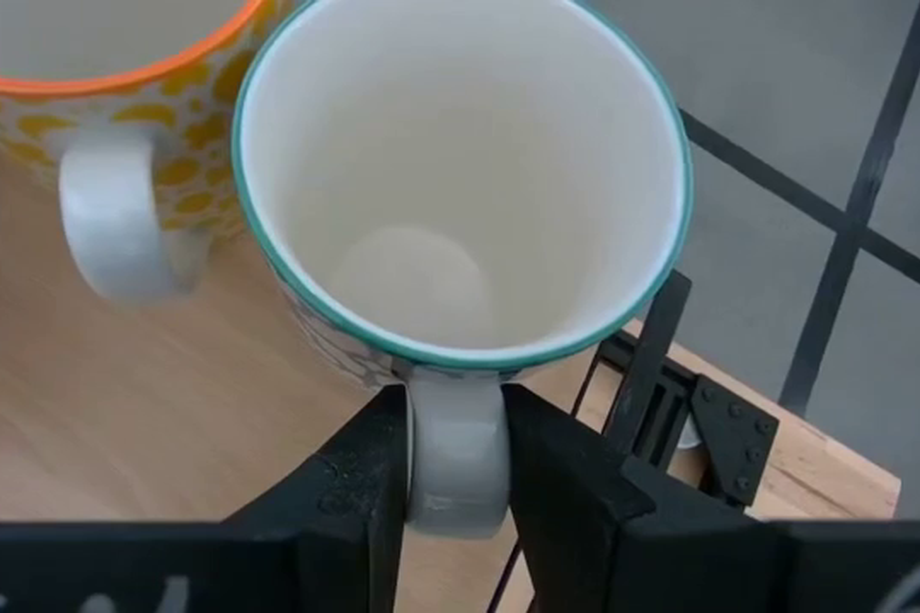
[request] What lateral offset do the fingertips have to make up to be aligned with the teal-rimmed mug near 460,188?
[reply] Approximately 0.4 centimetres right.
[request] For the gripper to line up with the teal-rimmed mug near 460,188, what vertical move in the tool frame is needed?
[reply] Roughly 3.5 centimetres up.
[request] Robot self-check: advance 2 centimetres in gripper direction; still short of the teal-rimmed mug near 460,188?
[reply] Yes
